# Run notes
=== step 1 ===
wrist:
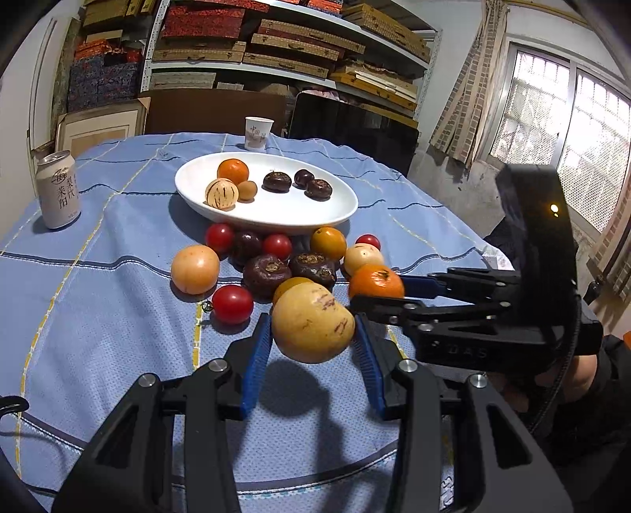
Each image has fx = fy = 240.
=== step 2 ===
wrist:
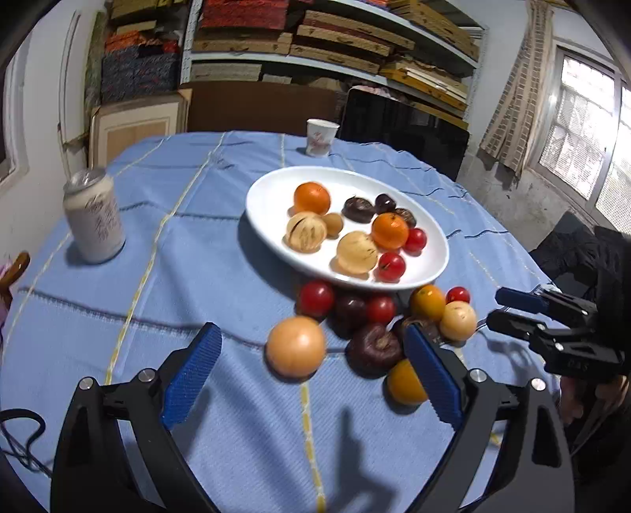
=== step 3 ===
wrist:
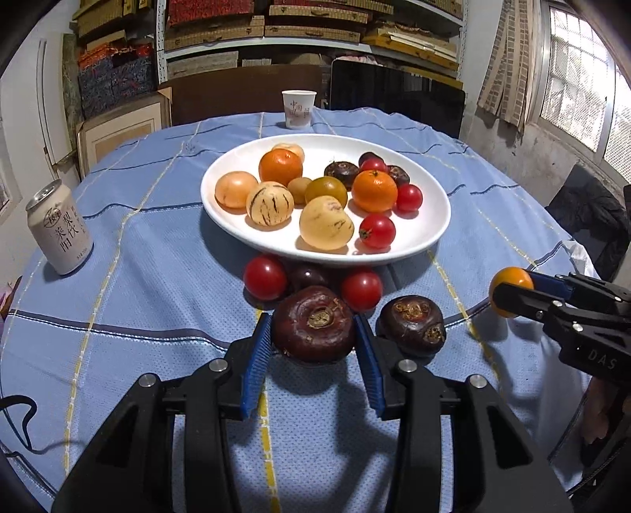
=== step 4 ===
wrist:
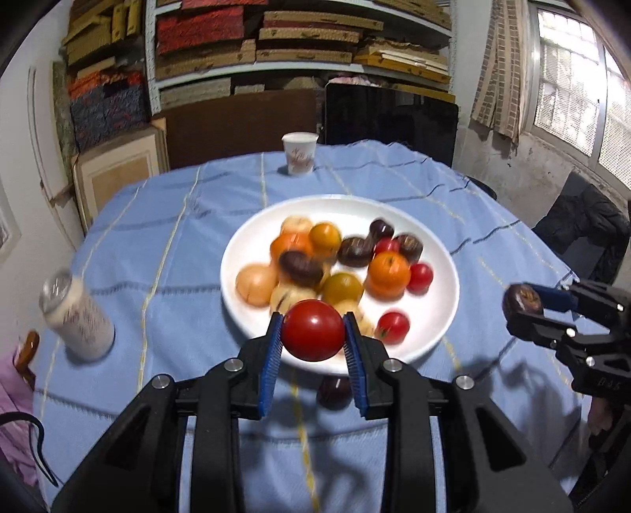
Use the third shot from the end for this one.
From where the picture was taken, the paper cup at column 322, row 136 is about 48.7 centimeters away.
